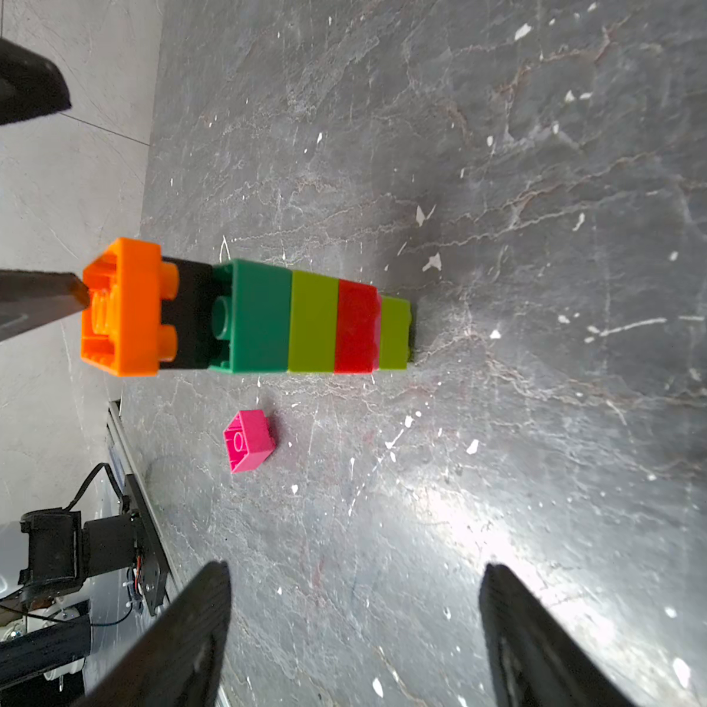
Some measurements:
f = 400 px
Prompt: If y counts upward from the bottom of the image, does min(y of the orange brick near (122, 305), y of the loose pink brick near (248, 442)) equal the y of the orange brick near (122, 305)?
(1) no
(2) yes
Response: 1

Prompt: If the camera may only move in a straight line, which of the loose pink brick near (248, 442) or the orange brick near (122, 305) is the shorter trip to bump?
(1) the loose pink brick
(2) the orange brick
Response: 2

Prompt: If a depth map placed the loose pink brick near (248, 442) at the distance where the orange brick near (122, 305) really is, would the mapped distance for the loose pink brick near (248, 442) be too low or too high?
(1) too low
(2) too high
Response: 1

